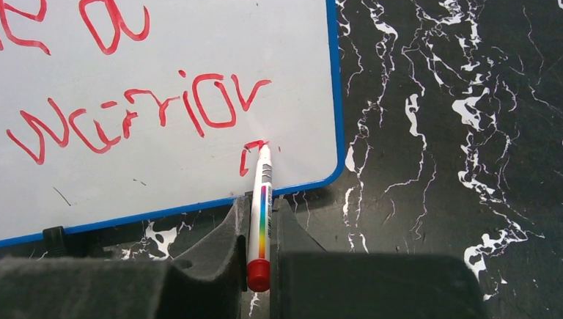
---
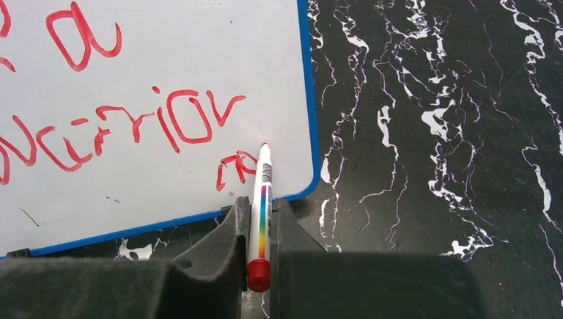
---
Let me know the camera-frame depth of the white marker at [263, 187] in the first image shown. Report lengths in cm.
16.6 centimeters
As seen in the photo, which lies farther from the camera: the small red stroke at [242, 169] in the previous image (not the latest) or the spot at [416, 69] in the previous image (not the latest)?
the spot at [416, 69] in the previous image (not the latest)
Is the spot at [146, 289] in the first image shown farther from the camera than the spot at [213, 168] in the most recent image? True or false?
false
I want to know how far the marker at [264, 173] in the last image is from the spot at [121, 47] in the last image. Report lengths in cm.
11.5 centimeters
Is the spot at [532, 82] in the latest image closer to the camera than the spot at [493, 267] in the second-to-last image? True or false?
false
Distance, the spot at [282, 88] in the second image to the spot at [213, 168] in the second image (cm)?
7.6 centimeters
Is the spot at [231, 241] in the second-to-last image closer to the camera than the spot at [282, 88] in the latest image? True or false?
true
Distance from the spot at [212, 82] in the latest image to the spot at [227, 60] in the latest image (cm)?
1.7 centimeters
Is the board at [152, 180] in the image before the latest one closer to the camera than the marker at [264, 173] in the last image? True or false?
false
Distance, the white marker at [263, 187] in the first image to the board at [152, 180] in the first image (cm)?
10.9 centimeters
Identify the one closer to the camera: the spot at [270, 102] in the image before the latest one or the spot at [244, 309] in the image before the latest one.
the spot at [244, 309] in the image before the latest one
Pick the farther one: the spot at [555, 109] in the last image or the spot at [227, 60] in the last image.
the spot at [555, 109] in the last image
